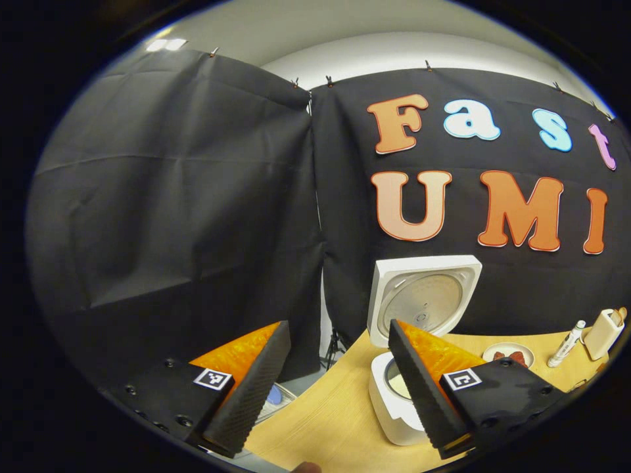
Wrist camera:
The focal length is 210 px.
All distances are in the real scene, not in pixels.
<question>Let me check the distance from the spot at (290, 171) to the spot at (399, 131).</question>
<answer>Roughly 0.518 m.</answer>
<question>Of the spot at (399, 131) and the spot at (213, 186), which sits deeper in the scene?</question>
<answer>The spot at (399, 131).</answer>
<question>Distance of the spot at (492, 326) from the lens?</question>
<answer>Roughly 0.539 m.</answer>
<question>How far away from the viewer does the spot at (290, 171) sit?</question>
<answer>Roughly 0.871 m.</answer>
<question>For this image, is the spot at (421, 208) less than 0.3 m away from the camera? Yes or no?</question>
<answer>No.</answer>
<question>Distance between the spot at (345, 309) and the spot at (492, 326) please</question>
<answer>Roughly 0.734 m.</answer>
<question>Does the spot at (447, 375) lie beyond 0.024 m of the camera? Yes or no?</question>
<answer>Yes.</answer>
